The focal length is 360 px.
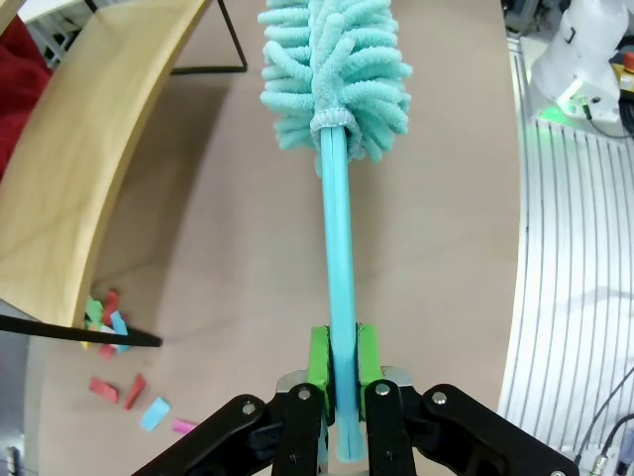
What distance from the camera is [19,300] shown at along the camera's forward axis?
9.84 inches

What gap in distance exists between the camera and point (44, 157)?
0.290 meters

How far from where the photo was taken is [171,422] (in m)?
0.362

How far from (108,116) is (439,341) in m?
0.409

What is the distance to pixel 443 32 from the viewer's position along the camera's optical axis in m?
0.481

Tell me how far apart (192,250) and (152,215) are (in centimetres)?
8.4

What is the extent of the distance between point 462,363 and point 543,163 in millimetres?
419

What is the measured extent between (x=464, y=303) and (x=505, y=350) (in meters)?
0.073

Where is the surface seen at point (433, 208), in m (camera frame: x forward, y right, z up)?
(0.404, 0.130, 0.041)

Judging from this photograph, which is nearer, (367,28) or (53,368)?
(367,28)

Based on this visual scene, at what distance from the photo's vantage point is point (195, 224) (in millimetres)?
428

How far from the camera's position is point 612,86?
48.3cm

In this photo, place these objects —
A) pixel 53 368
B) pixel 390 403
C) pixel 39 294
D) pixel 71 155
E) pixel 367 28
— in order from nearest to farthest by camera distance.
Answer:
pixel 390 403 → pixel 367 28 → pixel 39 294 → pixel 71 155 → pixel 53 368

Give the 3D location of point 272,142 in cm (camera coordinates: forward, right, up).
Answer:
(44.8, -6.2, 13.1)

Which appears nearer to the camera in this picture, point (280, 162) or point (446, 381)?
point (446, 381)

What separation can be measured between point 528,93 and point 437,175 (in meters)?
0.390

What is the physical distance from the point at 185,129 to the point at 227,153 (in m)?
0.085

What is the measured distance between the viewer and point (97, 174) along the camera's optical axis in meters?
0.273

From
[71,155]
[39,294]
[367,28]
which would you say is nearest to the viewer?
[367,28]

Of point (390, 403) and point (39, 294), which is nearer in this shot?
point (390, 403)

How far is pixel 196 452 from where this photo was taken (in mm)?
81

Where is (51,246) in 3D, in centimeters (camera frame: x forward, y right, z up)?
(26.0, -24.4, -0.2)

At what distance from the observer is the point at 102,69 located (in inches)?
12.32
